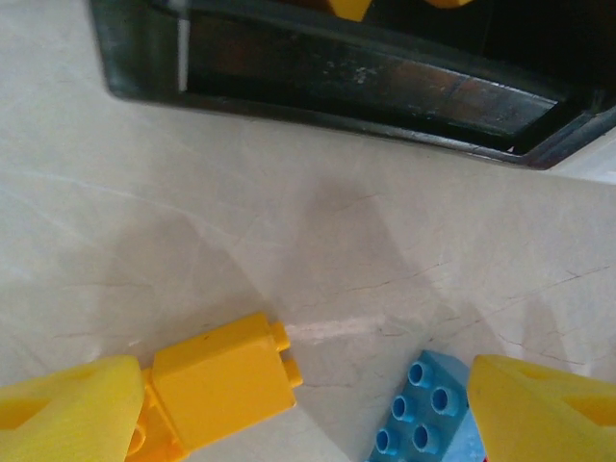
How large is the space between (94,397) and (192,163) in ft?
0.222

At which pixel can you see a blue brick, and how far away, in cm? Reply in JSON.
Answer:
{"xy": [423, 423], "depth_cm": 14.0}

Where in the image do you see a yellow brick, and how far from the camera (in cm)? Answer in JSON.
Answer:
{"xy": [221, 380], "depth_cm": 11.8}

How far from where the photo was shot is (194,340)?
126mm

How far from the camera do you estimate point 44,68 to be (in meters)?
0.098

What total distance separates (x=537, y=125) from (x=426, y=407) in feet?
0.349

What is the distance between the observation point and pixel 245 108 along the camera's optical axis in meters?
0.083

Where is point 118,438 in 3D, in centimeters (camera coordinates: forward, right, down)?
(8.2, -4.0, 4.5)

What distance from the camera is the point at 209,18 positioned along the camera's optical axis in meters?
0.066

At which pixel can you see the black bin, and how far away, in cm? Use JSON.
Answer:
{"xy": [336, 87], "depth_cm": 8.1}

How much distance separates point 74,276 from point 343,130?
90mm

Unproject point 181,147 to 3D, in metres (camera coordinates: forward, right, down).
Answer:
(0.112, -0.036, -0.025)

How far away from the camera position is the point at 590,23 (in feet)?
0.293

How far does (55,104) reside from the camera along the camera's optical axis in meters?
0.101

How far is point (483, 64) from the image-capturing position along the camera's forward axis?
8.4 centimetres

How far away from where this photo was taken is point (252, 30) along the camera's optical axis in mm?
68

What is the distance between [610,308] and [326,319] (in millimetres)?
146

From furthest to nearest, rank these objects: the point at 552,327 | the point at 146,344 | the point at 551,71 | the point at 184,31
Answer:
1. the point at 552,327
2. the point at 146,344
3. the point at 551,71
4. the point at 184,31

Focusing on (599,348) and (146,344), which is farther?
(599,348)

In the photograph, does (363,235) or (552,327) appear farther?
(552,327)
